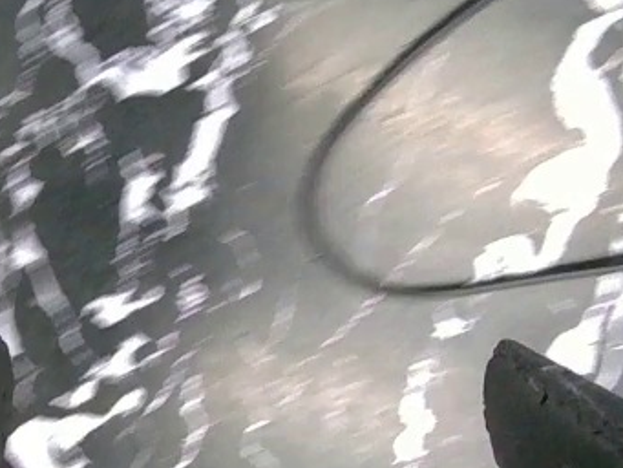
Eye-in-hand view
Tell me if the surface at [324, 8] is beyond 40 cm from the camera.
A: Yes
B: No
B

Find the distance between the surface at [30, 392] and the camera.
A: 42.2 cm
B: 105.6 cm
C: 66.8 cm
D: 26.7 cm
D

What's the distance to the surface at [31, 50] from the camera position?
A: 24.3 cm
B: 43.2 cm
A

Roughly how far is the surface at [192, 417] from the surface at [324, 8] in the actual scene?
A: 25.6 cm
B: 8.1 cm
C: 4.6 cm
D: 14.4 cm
D

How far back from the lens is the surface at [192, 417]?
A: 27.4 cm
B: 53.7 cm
A

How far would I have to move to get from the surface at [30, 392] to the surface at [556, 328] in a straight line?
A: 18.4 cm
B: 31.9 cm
A

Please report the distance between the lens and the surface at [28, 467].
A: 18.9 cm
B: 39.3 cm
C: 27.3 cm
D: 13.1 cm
C

